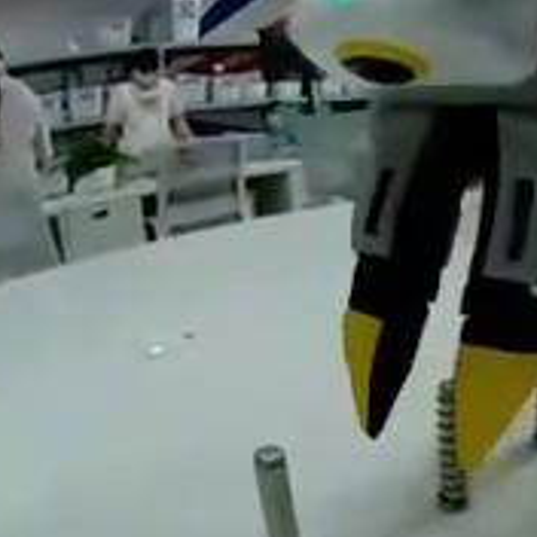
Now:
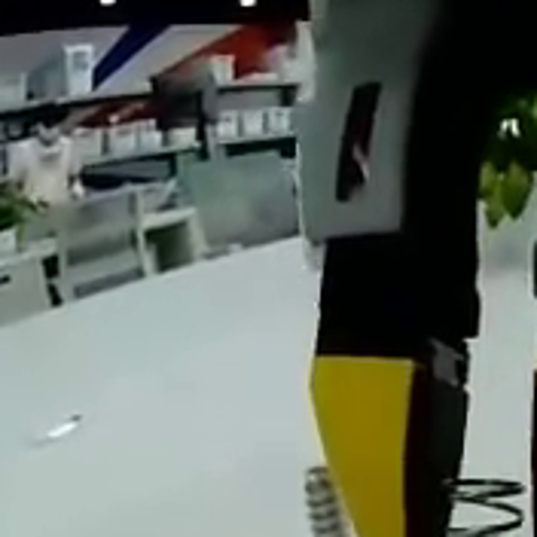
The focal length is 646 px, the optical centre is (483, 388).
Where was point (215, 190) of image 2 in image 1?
[317, 144]
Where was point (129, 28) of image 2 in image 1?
out of view
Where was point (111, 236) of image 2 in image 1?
[211, 180]
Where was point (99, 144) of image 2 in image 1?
[203, 91]
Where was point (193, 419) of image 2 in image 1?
[306, 346]
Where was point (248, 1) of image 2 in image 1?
out of view
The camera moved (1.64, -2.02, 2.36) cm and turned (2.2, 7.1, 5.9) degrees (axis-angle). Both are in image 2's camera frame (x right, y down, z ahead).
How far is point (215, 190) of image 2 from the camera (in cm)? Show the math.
Same point in image 1: (317, 144)
Lens distortion: too large to triangulate
Estimated depth ≈ 272.7 cm
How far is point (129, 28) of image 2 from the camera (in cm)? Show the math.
Same point in image 1: out of view, so can't triangulate
Estimated depth ≈ 461.7 cm
